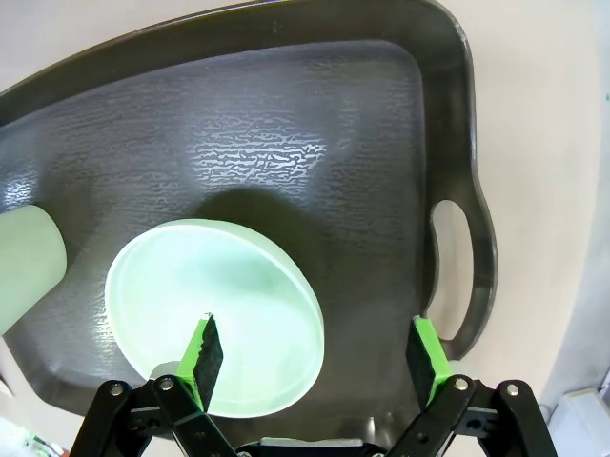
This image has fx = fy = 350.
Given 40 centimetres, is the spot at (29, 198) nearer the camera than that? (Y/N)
Y.
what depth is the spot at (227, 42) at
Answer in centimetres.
15.3 centimetres.
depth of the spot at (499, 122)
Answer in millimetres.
163 millimetres.
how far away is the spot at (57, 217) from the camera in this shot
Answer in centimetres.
20.5 centimetres.
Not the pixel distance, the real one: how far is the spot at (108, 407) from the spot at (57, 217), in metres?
0.185 metres.
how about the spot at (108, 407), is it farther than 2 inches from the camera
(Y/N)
Y.
